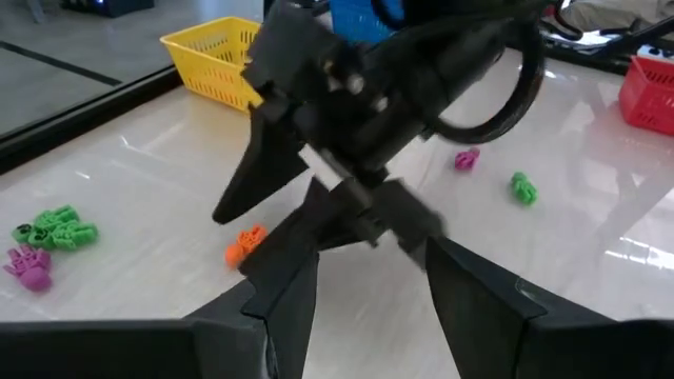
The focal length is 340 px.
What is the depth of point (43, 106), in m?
1.710
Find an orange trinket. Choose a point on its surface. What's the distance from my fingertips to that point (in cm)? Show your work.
Where the fingertips would meet: pixel (371, 251), depth ≈ 11.0 cm
Orange trinket: pixel (245, 242), depth ≈ 24.6 cm
Forward = object depth - fingertip depth = 24.6 - 11.0 = 13.6 cm
Right of the fingertips ≈ -7.8 cm
Down from the fingertips ≈ 1.7 cm
Total distance = √(forward² + right² + down²) = √(13.6² + (-7.8)² + 1.7²) = 15.8 cm
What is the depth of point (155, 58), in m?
2.287
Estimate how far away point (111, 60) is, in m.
2.176
